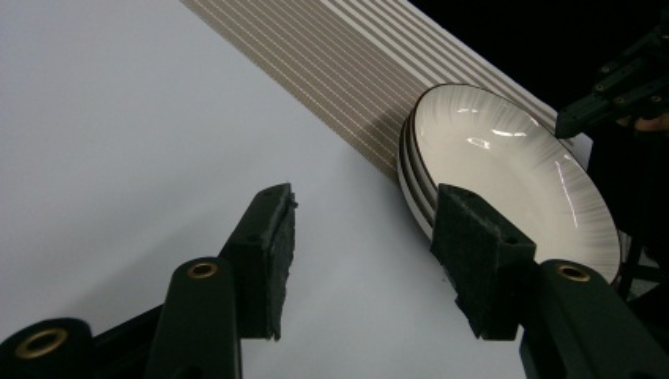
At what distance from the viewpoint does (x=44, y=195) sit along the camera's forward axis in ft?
0.556

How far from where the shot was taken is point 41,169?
17.5cm

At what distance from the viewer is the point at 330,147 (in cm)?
26.1

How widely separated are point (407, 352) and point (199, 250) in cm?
12.9

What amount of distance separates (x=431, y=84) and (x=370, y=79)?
0.267 ft

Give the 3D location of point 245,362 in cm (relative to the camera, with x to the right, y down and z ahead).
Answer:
(-4.2, 8.2, 16.2)

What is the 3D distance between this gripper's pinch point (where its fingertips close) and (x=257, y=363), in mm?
102

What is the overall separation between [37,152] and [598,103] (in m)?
0.403

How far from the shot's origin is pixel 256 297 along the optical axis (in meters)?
0.073

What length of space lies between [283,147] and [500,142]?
7.81 inches

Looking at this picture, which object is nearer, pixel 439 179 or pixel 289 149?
pixel 289 149

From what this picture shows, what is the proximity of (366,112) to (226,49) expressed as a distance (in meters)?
0.128

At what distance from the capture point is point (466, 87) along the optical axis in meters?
0.292

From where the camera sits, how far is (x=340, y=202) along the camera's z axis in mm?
236

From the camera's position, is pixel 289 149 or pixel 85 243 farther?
pixel 289 149

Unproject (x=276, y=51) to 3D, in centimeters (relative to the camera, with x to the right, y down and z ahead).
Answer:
(-5.1, -12.3, 30.3)

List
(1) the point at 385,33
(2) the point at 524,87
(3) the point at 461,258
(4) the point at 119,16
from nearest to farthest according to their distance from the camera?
(3) the point at 461,258 < (4) the point at 119,16 < (1) the point at 385,33 < (2) the point at 524,87

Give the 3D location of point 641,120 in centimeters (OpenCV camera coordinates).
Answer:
(26.7, -6.0, 29.6)

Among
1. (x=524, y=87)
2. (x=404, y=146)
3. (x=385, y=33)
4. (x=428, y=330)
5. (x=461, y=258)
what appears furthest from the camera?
(x=524, y=87)

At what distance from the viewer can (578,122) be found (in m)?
0.291

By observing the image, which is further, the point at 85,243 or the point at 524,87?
the point at 524,87

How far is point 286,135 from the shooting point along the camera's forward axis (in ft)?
0.827

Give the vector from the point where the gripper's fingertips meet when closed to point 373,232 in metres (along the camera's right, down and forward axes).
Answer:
(0.016, 0.022, 0.119)

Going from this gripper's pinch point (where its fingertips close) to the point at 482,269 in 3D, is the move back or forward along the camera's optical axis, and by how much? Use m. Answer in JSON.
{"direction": "back", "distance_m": 0.037}

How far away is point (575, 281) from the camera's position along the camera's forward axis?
0.206 feet

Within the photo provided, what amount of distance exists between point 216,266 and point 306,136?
19.9 centimetres

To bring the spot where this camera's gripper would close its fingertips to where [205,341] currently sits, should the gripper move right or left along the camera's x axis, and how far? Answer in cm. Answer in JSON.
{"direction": "left", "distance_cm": 2.9}
